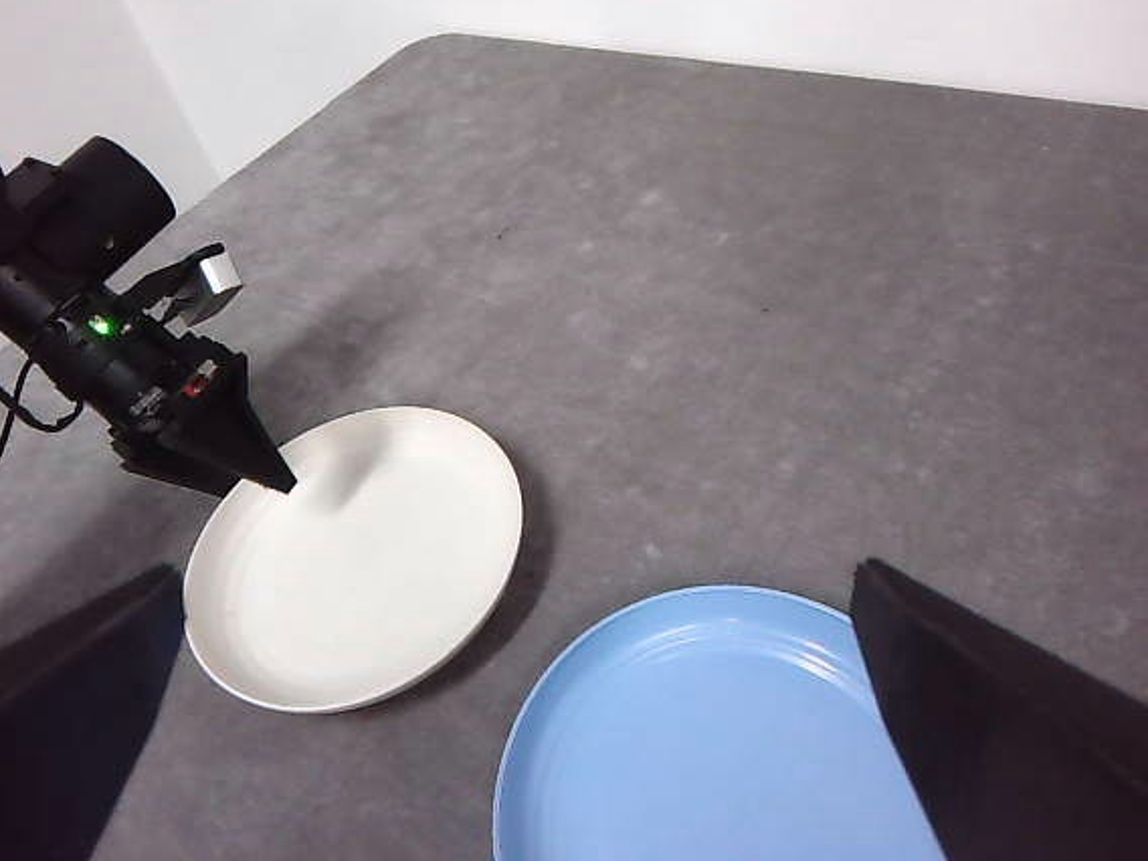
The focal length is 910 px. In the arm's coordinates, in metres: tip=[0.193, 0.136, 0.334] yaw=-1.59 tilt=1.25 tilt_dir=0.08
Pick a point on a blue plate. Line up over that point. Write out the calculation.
Blue plate: at (726, 742)
Where the gripper would land: below the image
Error right in the image: about 0.012 m
Error up in the image: about 0.129 m
Image right, in the arm's axes = (cos(yaw), sin(yaw)) = (cos(-1.59), sin(-1.59)) = (-0.019, -1.000)
Image up, in the arm's axes = (-sin(yaw), cos(yaw)) = (1.000, -0.019)
Move = error right * image right + error up * image up = 0.012 * (-0.019, -1.000) + 0.129 * (1.000, -0.019) = (0.129, -0.014) m
Target = tip + move = (0.193, 0.136) + (0.129, -0.014) = (0.322, 0.122) m
Distance to move = sqrt(0.129^2 + (-0.014)^2) = 0.130 m
Lined up before moving (within 0.02 m)? 0.130 >= 0.02, so no
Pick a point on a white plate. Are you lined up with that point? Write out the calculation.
White plate: at (358, 558)
Where the gripper would land: below the image
Error right in the image: about -0.175 m
Error up in the image: about 0.255 m
Image right, in the arm's axes = (cos(yaw), sin(yaw)) = (cos(-1.59), sin(-1.59)) = (-0.019, -1.000)
Image up, in the arm's axes = (-sin(yaw), cos(yaw)) = (1.000, -0.019)
Move = error right * image right + error up * image up = -0.175 * (-0.019, -1.000) + 0.255 * (1.000, -0.019) = (0.258, 0.170) m
Target = tip + move = (0.193, 0.136) + (0.258, 0.170) = (0.451, 0.306) m
Distance to move = sqrt(0.258^2 + 0.170^2) = 0.309 m
Lined up (within 0.02 m)? 0.309 >= 0.02, so no
